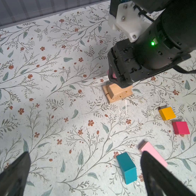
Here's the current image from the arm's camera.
camera to the magenta-red cube at 181,127 distance pls
=> 31.2 centimeters.
Planning a pinch grasp on the teal peaked block at 126,166: how wide is it?
=> 3.3 centimeters.
which one closer to camera, the floral mat at 7,94 or the teal peaked block at 126,166?
=> The teal peaked block.
